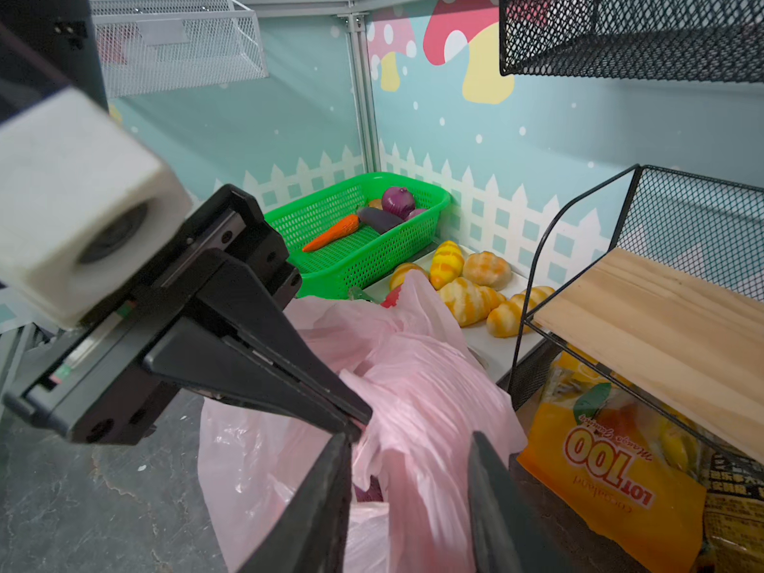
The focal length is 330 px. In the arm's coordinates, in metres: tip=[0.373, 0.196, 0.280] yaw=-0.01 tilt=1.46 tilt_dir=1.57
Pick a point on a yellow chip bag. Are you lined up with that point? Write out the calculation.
Yellow chip bag: at (606, 451)
Spot straight below the gripper: (408, 499)
Error right in the picture ≈ 0.161 m
Error up in the picture ≈ 0.099 m
Picture right, in the arm's axes = (cos(yaw), sin(yaw)) = (cos(-0.01), sin(-0.01)) = (1.000, -0.010)
Picture up, in the arm's axes = (-sin(yaw), cos(yaw)) = (0.010, 1.000)
Move = error right * picture right + error up * picture up = 0.161 * (1.000, -0.010) + 0.099 * (0.010, 1.000) = (0.162, 0.097) m
Goal = tip + move = (0.373, 0.196) + (0.162, 0.097) = (0.535, 0.293) m
Distance to move = sqrt(0.162^2 + 0.097^2) = 0.189 m
Lined up (within 0.02 m)? 0.189 >= 0.02, so no
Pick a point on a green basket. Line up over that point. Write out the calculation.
Green basket: at (357, 260)
Spot straight below the gripper: (408, 499)
Error right in the picture ≈ -0.085 m
Error up in the picture ≈ 0.396 m
Picture right, in the arm's axes = (cos(yaw), sin(yaw)) = (cos(-0.01), sin(-0.01)) = (1.000, -0.010)
Picture up, in the arm's axes = (-sin(yaw), cos(yaw)) = (0.010, 1.000)
Move = error right * picture right + error up * picture up = -0.085 * (1.000, -0.010) + 0.396 * (0.010, 1.000) = (-0.081, 0.397) m
Goal = tip + move = (0.373, 0.196) + (-0.081, 0.397) = (0.292, 0.593) m
Distance to move = sqrt((-0.081)^2 + 0.397^2) = 0.405 m
Already lined up (within 0.02 m)? 0.405 >= 0.02, so no
